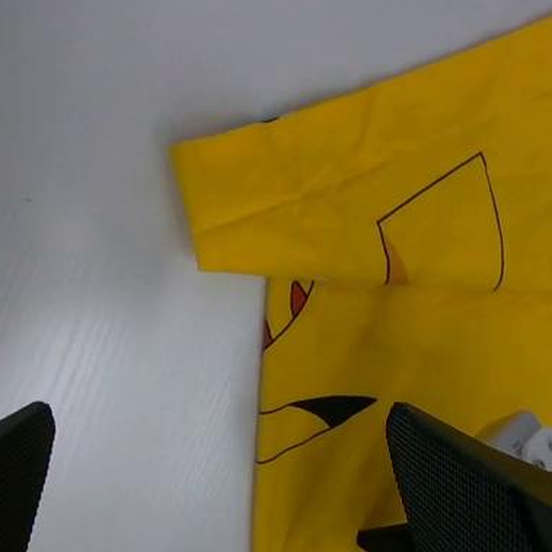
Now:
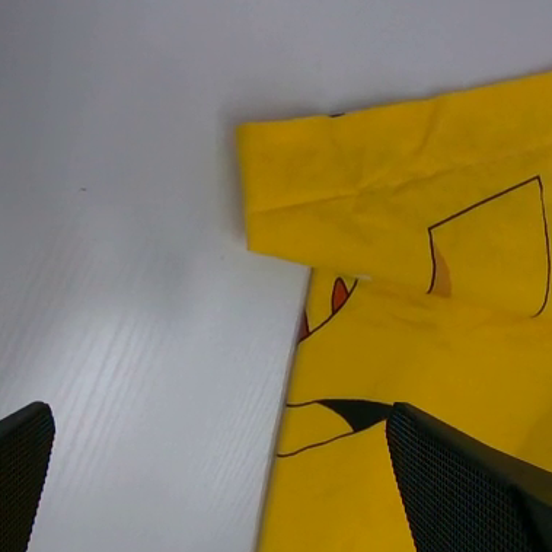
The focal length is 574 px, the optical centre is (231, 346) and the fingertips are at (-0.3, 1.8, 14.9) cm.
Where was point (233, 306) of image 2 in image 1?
[192, 319]
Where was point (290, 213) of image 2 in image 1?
[239, 224]
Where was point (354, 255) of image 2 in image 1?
[307, 259]
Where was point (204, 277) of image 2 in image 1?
[159, 292]
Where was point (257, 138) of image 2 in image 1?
[193, 157]
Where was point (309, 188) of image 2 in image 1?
[254, 197]
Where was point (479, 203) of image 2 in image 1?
[425, 188]
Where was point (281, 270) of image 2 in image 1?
[236, 283]
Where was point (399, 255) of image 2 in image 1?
[351, 252]
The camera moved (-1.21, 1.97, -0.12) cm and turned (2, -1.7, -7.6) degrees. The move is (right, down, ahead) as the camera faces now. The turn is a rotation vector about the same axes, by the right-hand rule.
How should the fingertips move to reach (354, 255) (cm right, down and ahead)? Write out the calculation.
In image 1: (307, 259)
Lens distortion: small
With the camera's turn undone = (307, 259) rotated by (-2, 1.7, 7.6) degrees = (334, 291)
Disparity in y = 291 - 255 = 36 px
Pixels from centre = 291 - 346 = -55 px
Depth = (focal length * move down - pixels from centre * move ahead) / disparity = (574 * 1.97 - (-55) * (-0.12)) / 36 = (1130.78 - 6.6) / 36 = 1124.18 / 36 = 31.2 cm
Right of the camera = (x - centre x) * depth / focal length = (354 - 231) * 31.2 / 574 = 6.7 cm
Down from the camera = (y - centre y) * depth / focal length = (255 - 346) * 31.2 / 574 = -4.9 cm
Offset = (right, down, depth) - fingertips = (6.7, -4.9, 31.2) - (-0.3, 1.8, 14.9) = (7.0, -6.7, 16.3) cm
Would the fingertips close on that exact spot? no
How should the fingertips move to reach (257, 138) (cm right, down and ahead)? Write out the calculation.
In image 1: (193, 157)
Lens distortion: small
With the camera's turn undone = (193, 157) rotated by (-2, 1.7, 7.6) degrees = (234, 177)
Disparity in y = 177 - 138 = 39 px
Pixels from centre = 177 - 346 = -169 px
Depth = (focal length * move down - pixels from centre * move ahead) / disparity = (574 * 1.97 - (-169) * (-0.12)) / 39 = (1130.78 - 20.28) / 39 = 1110.5 / 39 = 28.5 cm
Right of the camera = (x - centre x) * depth / focal length = (257 - 231) * 28.5 / 574 = 1.3 cm
Down from the camera = (y - centre y) * depth / focal length = (138 - 346) * 28.5 / 574 = -10.3 cm
Offset = (right, down, depth) - fingertips = (1.3, -10.3, 28.5) - (-0.3, 1.8, 14.9) = (1.6, -12.1, 13.6) cm
Would the fingertips close on that exact spot? no
